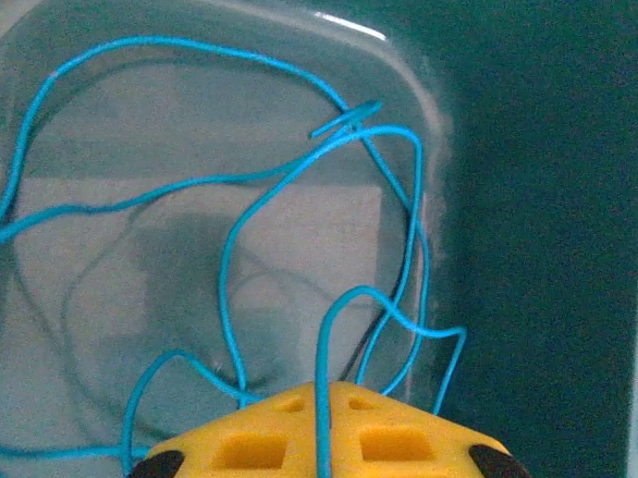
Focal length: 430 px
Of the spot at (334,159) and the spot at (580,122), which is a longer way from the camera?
The spot at (334,159)
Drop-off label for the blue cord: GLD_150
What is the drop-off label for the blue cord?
GLD_150
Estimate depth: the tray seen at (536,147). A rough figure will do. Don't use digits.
Eleven centimetres
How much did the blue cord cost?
Can't tell from the photo
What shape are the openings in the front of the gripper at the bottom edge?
Roughly rectangular
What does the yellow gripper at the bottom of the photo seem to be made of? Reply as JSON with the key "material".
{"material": "plastic"}
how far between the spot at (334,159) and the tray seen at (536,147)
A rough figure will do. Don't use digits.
Six centimetres
